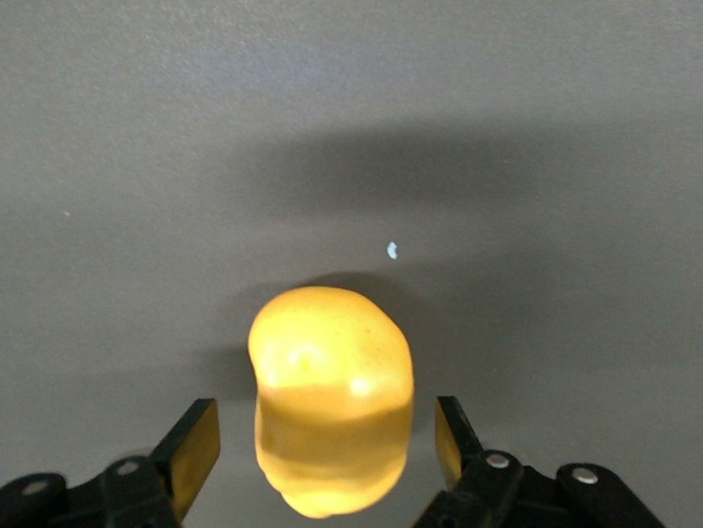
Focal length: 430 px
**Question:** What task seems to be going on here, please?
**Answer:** Picking up a rounded object

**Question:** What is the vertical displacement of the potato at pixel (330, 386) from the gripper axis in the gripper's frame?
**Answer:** About 27 mm up.

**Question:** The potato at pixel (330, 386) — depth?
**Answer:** The camera is 135 mm from the potato at pixel (330, 386).

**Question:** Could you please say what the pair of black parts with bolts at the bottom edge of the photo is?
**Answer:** They appear to be the two fingers of a gripper.

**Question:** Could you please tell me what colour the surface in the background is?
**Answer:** Grey

